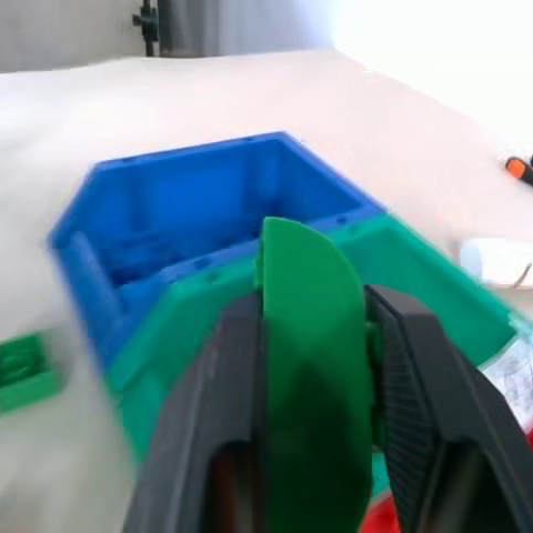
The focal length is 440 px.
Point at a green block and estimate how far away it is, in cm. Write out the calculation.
Pixel: (18, 376)
Opposite edges: (4, 342), (27, 403)
Size in pixels = √((27 - 4)² + (403 - 342)²) = 65 px
True size ≈ 3.3 cm
Distance = focal length × true size / size in pixels = 440 × 3.3 / 65 = 22.3 cm
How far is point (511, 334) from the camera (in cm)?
22.3
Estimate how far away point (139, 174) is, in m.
0.281
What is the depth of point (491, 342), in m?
0.230
